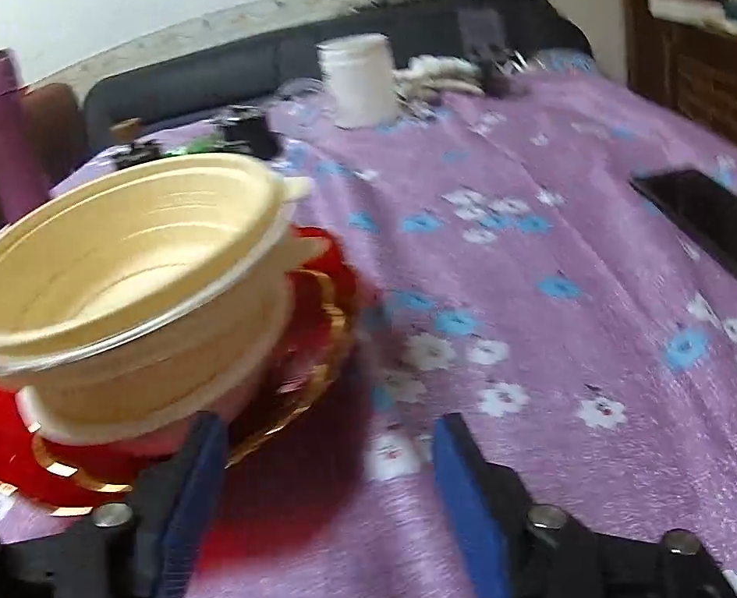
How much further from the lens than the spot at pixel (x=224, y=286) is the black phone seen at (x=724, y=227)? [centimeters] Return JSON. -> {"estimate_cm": 12.3}
